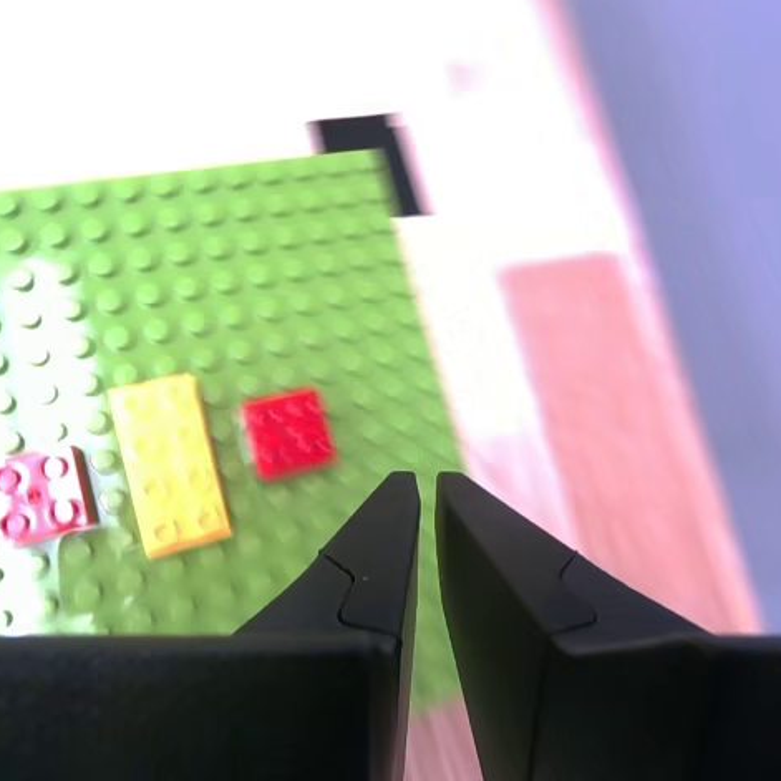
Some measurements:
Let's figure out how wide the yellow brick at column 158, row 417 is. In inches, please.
1.3 inches
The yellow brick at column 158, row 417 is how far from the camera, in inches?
10.1 inches
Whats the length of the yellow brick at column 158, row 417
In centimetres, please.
6.6 centimetres
